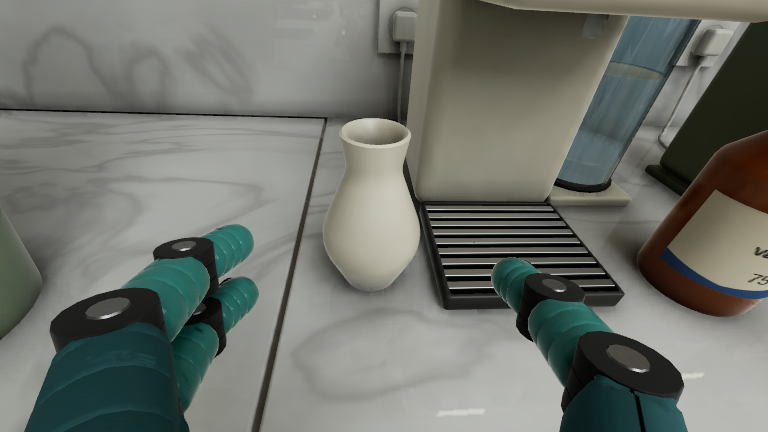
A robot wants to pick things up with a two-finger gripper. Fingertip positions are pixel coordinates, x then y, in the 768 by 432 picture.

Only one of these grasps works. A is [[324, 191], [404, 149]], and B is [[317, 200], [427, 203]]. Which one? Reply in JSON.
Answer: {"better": "A", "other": "slips"}

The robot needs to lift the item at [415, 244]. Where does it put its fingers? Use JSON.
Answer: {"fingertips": [[323, 177], [423, 181]]}

